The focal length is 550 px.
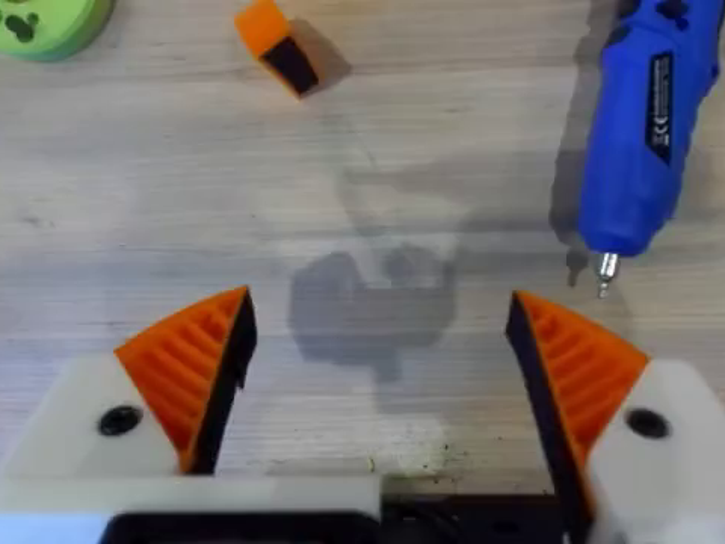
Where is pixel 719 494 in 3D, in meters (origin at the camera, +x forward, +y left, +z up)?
(0.100, -0.065, -0.041)

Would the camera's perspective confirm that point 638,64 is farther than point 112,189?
No

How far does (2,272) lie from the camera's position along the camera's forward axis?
1.100 feet

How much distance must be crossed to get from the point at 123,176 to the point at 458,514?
27.4 cm

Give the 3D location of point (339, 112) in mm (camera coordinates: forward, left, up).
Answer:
(309, 13, 89)

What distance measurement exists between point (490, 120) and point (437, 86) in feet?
0.113

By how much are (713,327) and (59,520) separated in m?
0.326

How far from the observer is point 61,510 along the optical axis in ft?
0.319

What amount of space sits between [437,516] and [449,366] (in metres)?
0.084

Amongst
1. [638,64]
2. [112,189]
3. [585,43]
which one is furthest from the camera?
[112,189]

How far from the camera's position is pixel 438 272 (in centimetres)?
31.5

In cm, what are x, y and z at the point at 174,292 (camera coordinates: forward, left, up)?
(32.8, 11.1, -1.2)

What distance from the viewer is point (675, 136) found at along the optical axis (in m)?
0.257

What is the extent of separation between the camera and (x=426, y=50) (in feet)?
0.986

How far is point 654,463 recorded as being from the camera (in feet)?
0.356

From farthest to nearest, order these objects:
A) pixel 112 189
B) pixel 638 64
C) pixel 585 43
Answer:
pixel 112 189, pixel 585 43, pixel 638 64

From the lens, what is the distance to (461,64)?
0.985 feet

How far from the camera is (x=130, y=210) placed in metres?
0.325

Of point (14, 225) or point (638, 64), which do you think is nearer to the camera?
point (638, 64)

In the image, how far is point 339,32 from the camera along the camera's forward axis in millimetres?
303

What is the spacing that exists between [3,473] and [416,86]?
26.1 cm

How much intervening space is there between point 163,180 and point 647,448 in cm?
28.5

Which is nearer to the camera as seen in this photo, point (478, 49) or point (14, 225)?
point (478, 49)
